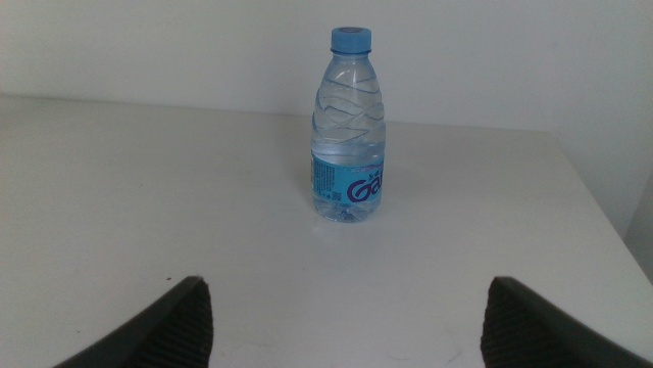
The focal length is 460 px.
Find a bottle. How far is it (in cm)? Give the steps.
Location: (348, 142)
Edge pixels: (348, 27), (348, 222)
Size in the image = 222 − 27 = 195 px
Real size ≈ 16.8 cm
Depth = focal length × real size / size in the image = 460 × 16.8 / 195 = 39.6 cm
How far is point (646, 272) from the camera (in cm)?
62.2
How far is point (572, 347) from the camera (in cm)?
8.2
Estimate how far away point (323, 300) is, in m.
0.341
